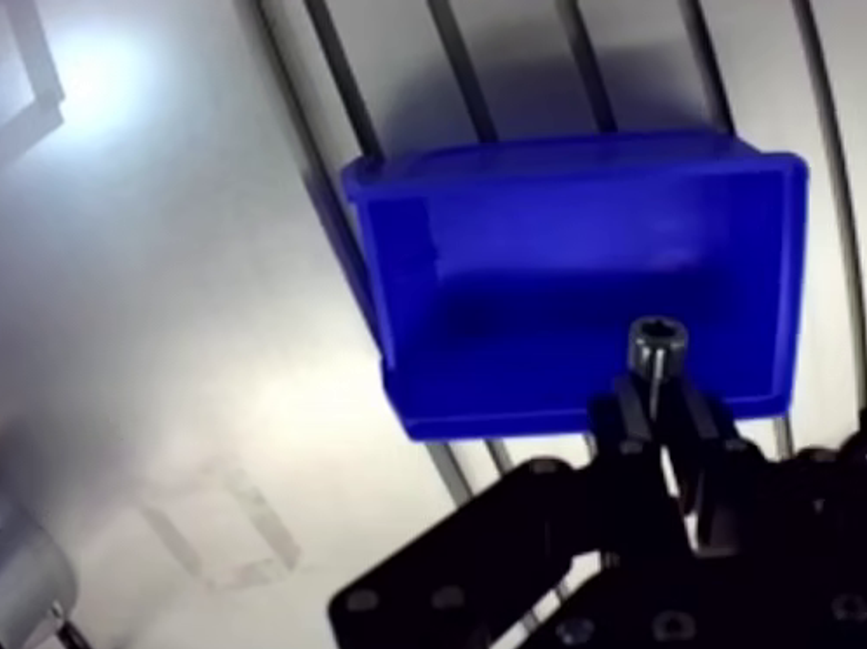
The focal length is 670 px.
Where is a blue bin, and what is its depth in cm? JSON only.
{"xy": [540, 239], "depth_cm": 29.6}
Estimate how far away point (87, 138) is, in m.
0.263
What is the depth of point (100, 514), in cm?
36.7
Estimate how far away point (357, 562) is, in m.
0.376
